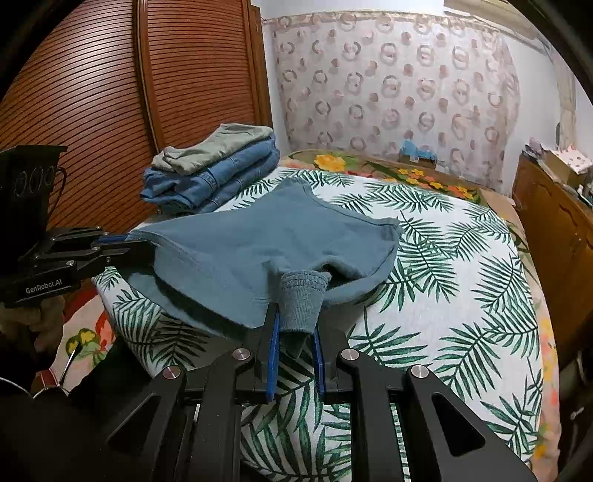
What's the camera's distance to point (348,223)? Measure in millimeters. Return JSON. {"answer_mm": 277}
If you measured straight from point (388,131) to point (413,240) with a ruler, what would you get? Measure in millimeters. Return JSON. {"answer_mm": 1831}
If I'm looking through this camera, how far away is point (413,240)? Measure in millimeters. Return JSON. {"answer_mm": 282}
Could you figure out which of point (385,194) and point (434,102) is farther away? Return JSON. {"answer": "point (434,102)"}
Point (184,181) and point (388,131): which is further from the camera? Return JSON. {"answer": "point (388,131)"}
For this image, determine the depth of point (360,207). Measure in millimeters. Return JSON. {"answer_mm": 356}
